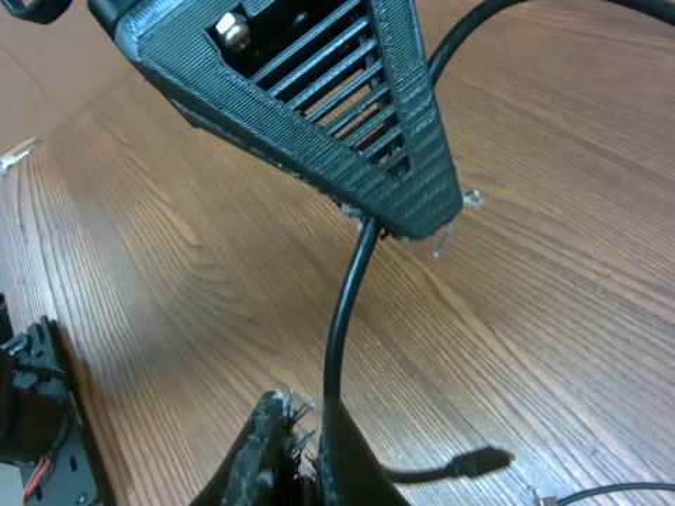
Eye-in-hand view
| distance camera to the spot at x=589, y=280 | 0.403 metres |
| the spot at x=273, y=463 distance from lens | 0.065 metres |
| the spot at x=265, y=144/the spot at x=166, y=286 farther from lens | the spot at x=166, y=286 |
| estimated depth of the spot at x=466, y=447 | 0.363 metres |
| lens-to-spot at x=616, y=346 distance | 0.371 metres |
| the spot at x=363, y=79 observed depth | 0.106 metres |
